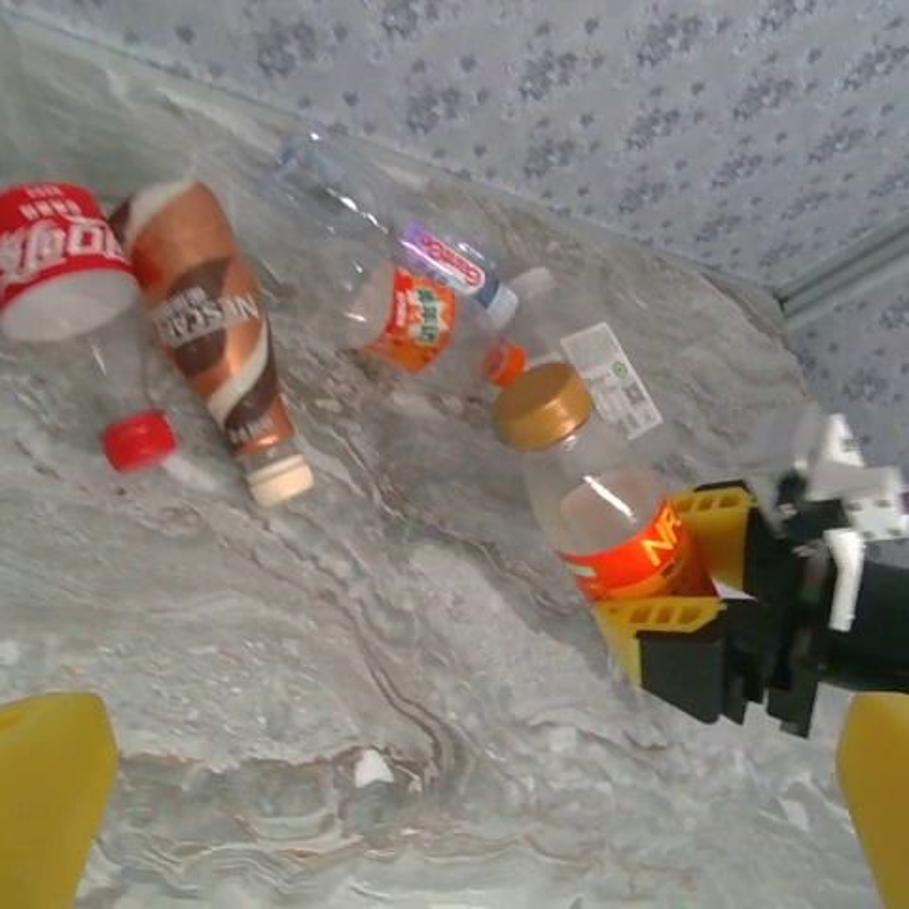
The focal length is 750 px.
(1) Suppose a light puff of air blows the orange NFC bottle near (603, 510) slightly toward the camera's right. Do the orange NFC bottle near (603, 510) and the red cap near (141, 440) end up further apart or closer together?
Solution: Further apart
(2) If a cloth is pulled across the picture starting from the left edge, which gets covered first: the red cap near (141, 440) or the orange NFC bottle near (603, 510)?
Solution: The red cap
